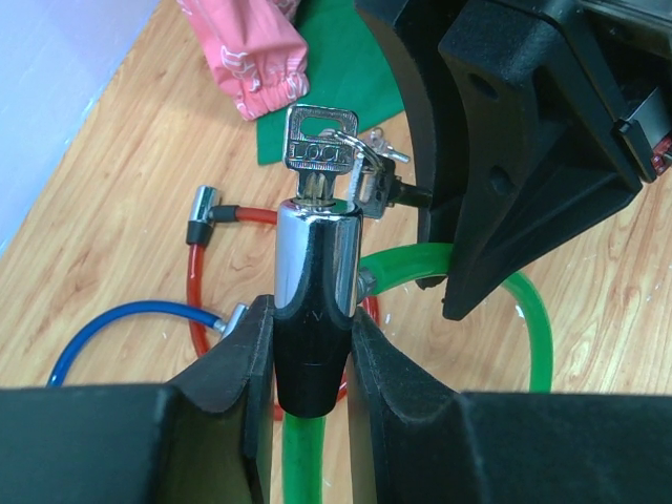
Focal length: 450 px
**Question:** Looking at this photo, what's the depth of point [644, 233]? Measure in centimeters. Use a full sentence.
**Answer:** The distance between the lens and point [644, 233] is 33.1 centimeters.

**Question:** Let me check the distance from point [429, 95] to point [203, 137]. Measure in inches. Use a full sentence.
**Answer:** The real-world distance between point [429, 95] and point [203, 137] is approximately 17.0 inches.

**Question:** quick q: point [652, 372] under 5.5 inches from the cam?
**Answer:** No.

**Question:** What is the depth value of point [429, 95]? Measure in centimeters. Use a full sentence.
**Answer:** Point [429, 95] sits 12.6 centimeters from the camera.

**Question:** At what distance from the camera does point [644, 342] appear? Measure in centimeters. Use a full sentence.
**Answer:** Measured from the camera, point [644, 342] is 30.7 centimeters away.

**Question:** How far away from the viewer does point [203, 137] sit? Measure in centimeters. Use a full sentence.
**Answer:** Looking through the camera, point [203, 137] is about 51.0 centimeters away.

